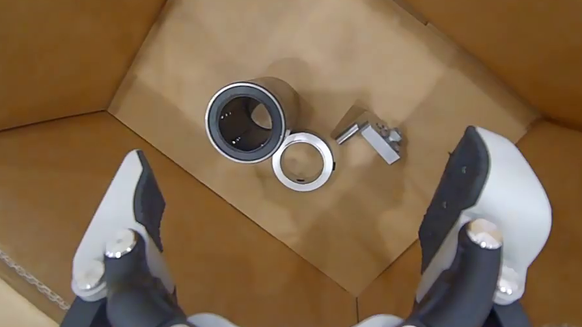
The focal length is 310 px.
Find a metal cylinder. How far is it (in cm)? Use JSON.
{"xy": [251, 117], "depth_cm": 25.0}
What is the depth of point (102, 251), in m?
0.079
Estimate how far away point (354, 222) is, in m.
0.268
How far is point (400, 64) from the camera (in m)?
0.235
